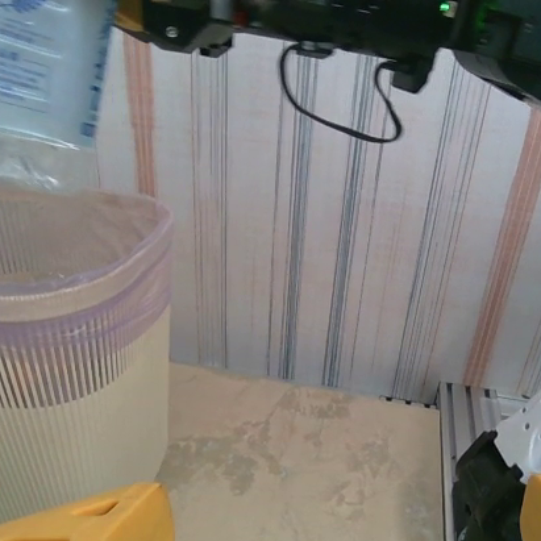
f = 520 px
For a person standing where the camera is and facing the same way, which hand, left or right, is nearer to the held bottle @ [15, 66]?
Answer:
Left
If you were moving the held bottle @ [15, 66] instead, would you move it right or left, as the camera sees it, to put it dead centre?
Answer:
Right
